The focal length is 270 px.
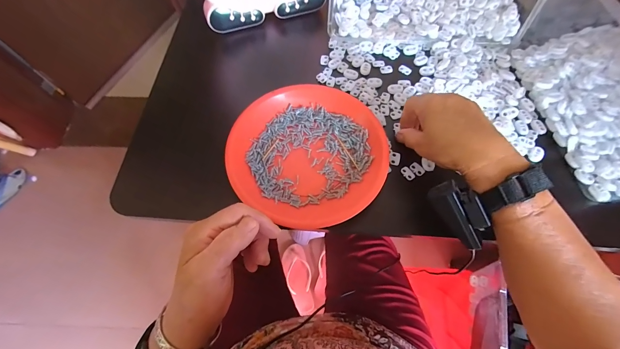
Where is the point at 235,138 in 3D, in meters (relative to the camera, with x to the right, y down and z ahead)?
(-0.095, -0.045, 0.348)

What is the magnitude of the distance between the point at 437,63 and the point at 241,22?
31.7 cm

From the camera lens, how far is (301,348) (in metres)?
0.306

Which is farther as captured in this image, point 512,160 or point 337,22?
point 337,22

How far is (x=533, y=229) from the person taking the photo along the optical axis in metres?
0.242

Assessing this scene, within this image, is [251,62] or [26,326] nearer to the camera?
[251,62]

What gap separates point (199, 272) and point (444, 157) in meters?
0.253

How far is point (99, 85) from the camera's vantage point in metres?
1.465

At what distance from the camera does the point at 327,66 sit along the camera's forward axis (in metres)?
0.426

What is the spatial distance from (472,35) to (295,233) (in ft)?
2.713

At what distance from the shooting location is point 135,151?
1.216 ft

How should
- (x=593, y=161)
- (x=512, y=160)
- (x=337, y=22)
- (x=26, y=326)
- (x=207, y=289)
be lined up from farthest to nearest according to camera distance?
1. (x=26, y=326)
2. (x=337, y=22)
3. (x=593, y=161)
4. (x=512, y=160)
5. (x=207, y=289)

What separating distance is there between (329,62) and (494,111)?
0.248 meters

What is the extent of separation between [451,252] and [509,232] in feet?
2.836

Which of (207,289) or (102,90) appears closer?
(207,289)

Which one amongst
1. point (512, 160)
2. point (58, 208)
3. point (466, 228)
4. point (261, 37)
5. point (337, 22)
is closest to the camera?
point (512, 160)

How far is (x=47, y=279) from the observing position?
1.378 metres

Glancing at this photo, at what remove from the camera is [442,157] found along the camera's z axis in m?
0.285

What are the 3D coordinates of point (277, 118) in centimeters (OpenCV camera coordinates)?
(-4.5, -7.6, 37.5)

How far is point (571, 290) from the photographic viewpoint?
22.9 centimetres

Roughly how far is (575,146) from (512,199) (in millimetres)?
197

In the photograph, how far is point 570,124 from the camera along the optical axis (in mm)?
358

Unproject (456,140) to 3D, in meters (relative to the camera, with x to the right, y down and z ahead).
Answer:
(0.146, -0.034, 0.271)
